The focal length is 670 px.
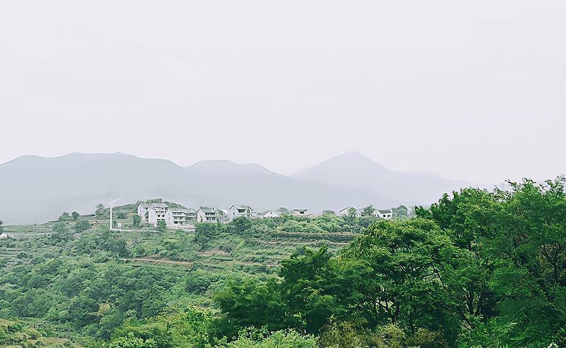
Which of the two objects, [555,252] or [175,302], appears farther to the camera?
[175,302]

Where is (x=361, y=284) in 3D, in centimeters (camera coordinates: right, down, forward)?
(239, 352, 2146)

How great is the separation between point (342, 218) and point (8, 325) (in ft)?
143

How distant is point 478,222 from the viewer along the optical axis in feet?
67.2

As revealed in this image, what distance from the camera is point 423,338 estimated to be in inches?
783

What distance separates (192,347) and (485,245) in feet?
31.9

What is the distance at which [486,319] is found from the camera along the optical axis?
2138 cm

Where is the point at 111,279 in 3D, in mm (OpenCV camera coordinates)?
(-15242, 9392, 57725)

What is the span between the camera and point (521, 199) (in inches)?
718

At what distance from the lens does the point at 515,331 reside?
17906 mm

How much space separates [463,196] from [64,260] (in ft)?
176

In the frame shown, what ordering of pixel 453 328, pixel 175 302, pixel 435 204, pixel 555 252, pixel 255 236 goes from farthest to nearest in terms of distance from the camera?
pixel 255 236 → pixel 175 302 → pixel 435 204 → pixel 453 328 → pixel 555 252

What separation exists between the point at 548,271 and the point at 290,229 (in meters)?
55.1

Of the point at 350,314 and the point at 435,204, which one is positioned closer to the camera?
the point at 350,314

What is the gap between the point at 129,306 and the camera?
2078 inches

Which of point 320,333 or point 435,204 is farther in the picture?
point 435,204

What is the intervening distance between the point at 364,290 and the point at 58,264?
52188 millimetres

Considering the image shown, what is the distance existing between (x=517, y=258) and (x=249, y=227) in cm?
5704

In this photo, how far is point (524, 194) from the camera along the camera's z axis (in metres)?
18.3

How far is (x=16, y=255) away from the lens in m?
75.9

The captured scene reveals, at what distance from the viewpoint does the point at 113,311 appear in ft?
169

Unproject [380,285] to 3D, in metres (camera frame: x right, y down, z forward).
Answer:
(3.03, 3.59, 21.78)

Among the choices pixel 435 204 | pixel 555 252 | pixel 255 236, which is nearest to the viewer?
pixel 555 252
